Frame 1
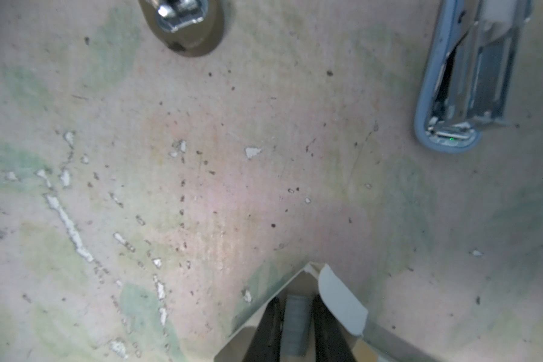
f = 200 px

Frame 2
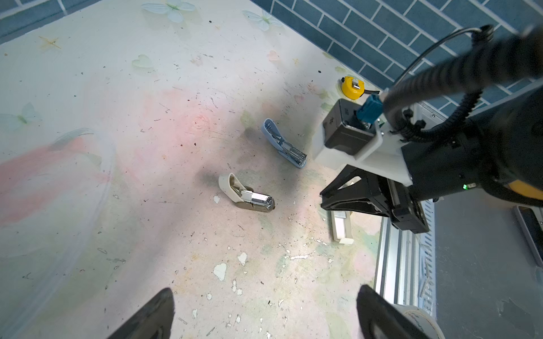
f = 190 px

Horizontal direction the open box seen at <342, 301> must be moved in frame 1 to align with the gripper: left.
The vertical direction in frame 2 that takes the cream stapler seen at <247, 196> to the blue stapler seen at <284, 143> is up.
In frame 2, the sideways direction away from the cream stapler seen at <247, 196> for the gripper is right.
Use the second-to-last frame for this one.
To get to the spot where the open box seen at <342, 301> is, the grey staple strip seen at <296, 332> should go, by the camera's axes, 0.020 m right, 0.009 m up and 0.006 m forward.
